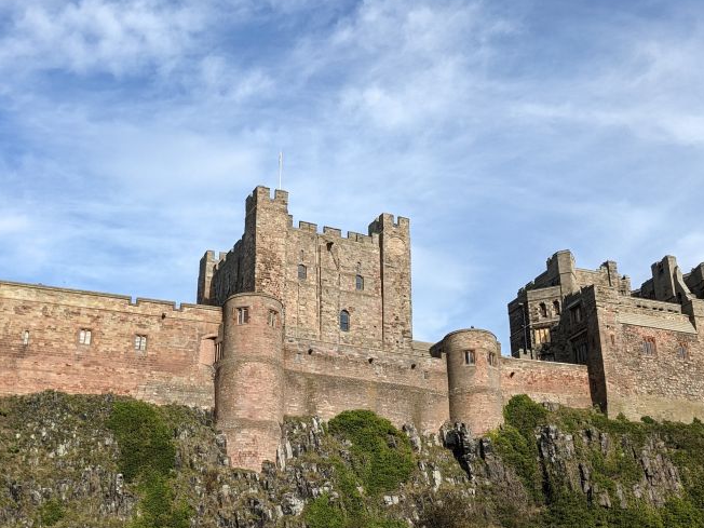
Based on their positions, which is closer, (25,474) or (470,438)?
(25,474)

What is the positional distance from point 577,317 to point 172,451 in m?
29.7

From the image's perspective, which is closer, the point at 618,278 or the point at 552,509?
the point at 552,509

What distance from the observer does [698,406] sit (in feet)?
201

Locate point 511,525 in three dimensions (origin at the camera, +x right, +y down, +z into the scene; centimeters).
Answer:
(775, 1271, 4910)

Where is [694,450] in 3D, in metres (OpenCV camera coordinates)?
(19.39, 10.57, 57.33)

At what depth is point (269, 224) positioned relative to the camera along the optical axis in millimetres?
60496

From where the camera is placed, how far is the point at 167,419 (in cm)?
4812

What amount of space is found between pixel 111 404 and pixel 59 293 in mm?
6522

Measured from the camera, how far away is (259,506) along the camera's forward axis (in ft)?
148

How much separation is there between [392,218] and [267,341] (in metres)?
18.3

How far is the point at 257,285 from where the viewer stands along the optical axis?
191ft

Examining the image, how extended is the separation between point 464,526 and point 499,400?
10.5 meters

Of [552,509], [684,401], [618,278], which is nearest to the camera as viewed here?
[552,509]

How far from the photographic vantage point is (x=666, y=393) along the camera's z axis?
60.8 m

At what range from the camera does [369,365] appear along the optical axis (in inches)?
2167

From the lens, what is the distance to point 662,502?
5318 cm

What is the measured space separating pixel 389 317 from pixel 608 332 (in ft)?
43.5

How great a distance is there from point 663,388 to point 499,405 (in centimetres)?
1186

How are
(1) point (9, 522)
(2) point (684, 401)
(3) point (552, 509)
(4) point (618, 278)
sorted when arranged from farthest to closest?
(4) point (618, 278) → (2) point (684, 401) → (3) point (552, 509) → (1) point (9, 522)

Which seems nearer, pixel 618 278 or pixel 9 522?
pixel 9 522

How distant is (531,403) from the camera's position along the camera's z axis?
187 ft

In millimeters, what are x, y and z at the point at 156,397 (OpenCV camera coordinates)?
(-9690, 6621, 49854)
